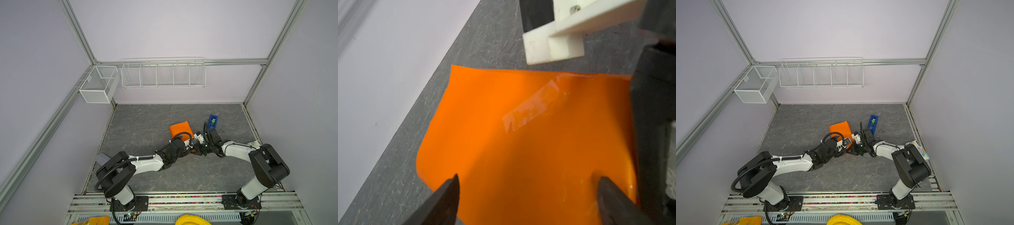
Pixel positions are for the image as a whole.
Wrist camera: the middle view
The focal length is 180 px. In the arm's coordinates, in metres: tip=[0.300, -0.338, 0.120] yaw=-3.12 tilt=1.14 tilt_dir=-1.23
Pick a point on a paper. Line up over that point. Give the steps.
Paper: pixel (514, 151)
Where the gripper would land: (547, 194)
Gap right in the picture ~ -0.024 m
Gap up in the picture ~ 0.028 m
Picture right, in the arm's axes = (cos(yaw), sin(yaw)) = (cos(-3.12), sin(-3.12)) = (-1.000, -0.022)
Picture up, in the arm's axes = (-sin(yaw), cos(yaw)) = (0.022, -1.000)
Move = gap right * picture right + gap up * picture up = -0.024 * (-1.000, -0.022) + 0.028 * (0.022, -1.000) = (0.025, -0.027) m
Goal = tip + move = (0.300, -0.338) + (0.025, -0.027) = (0.325, -0.365) m
Distance to move = sqrt(0.025**2 + (-0.027)**2) = 0.037 m
Lined up already (within 0.02 m)? 0.037 >= 0.02, so no
